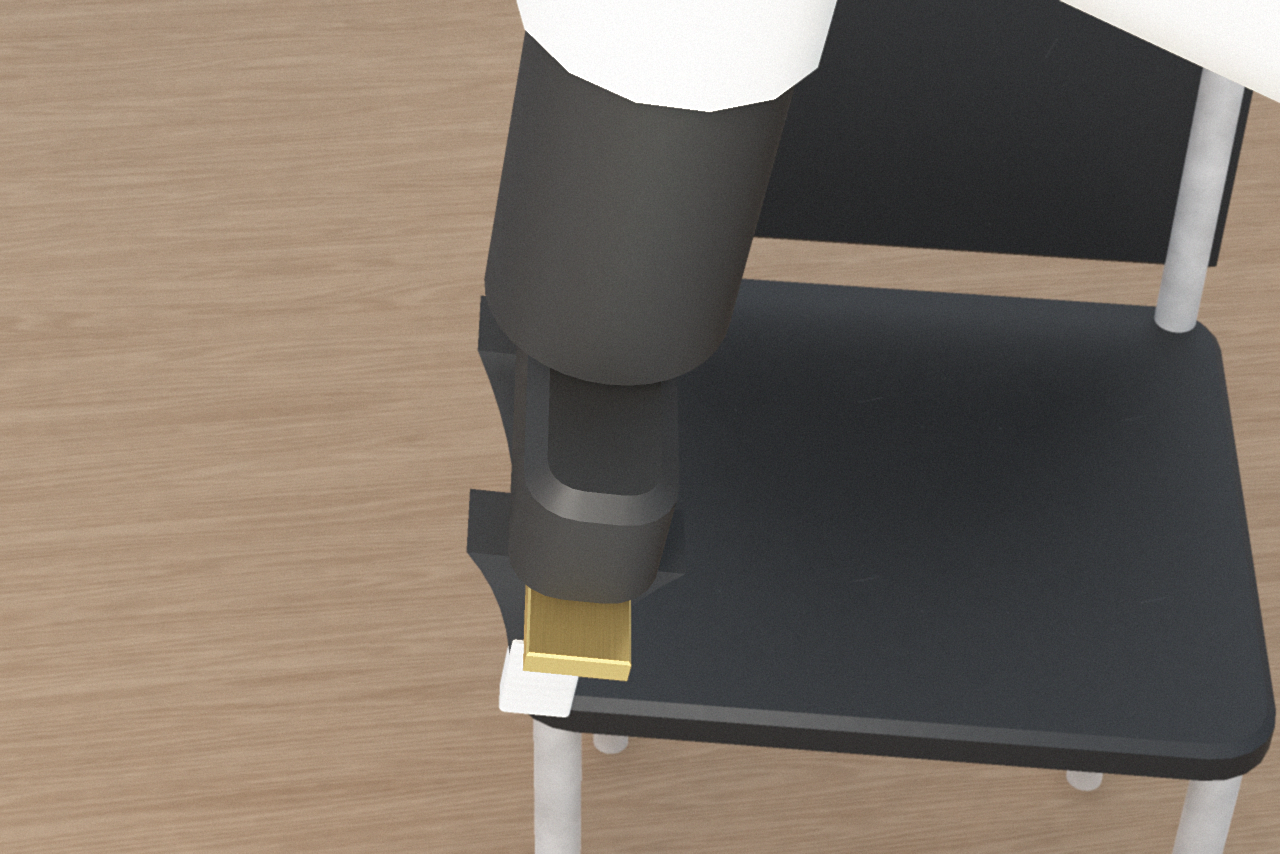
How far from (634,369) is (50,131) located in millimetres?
2307

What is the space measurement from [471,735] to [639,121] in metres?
1.613

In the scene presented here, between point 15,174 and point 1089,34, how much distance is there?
140.9 cm

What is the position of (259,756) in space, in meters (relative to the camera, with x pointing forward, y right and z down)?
(1.981, -0.304, 0.263)

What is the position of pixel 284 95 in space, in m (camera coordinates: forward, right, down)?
(2.732, -0.392, -0.365)

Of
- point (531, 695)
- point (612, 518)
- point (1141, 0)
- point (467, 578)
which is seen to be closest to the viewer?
point (1141, 0)

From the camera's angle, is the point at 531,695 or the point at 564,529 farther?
the point at 531,695

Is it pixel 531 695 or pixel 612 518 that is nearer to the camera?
pixel 612 518

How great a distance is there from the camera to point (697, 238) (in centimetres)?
44.8

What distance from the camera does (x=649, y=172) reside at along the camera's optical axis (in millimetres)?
433

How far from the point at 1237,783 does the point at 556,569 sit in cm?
102.1

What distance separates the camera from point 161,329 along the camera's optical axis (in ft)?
7.891

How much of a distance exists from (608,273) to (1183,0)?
176 millimetres

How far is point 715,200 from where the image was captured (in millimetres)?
442

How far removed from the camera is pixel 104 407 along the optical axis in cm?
231.3

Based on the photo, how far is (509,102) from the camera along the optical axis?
2.730 m

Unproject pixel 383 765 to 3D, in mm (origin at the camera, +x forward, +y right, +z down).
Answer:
(1977, -204, 270)

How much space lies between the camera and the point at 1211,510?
5.044ft

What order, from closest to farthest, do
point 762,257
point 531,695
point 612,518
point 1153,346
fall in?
point 612,518, point 531,695, point 1153,346, point 762,257

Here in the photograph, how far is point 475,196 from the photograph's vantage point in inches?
101.95

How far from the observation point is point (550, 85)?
43.1 centimetres

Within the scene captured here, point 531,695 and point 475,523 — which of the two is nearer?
point 475,523

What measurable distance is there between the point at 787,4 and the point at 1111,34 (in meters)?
1.188
